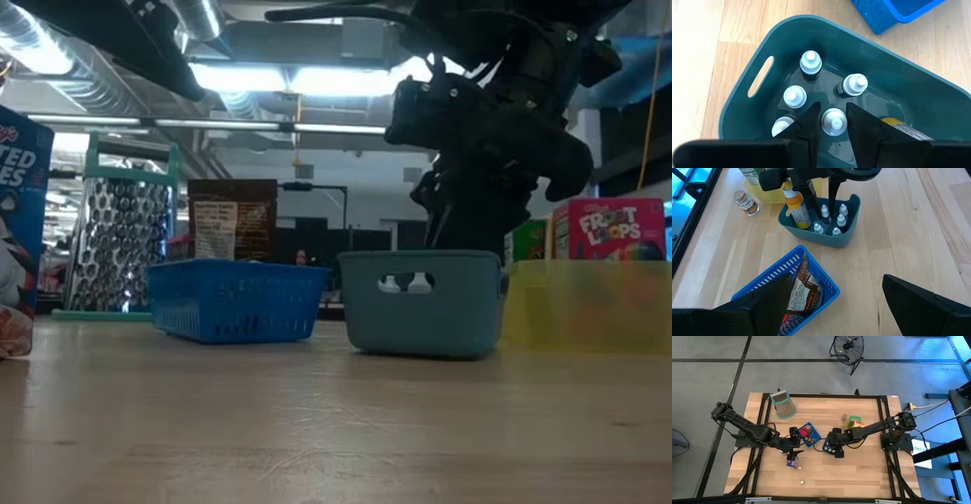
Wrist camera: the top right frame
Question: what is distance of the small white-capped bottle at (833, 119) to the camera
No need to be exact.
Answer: 9 centimetres.

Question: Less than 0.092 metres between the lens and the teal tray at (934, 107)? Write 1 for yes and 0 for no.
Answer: 0

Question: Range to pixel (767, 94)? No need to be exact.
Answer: 13 centimetres.

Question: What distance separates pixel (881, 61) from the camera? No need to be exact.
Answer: 11 centimetres.

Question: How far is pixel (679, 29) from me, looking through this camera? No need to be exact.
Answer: 16 centimetres.

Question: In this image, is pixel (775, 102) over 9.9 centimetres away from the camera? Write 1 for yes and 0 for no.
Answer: 1

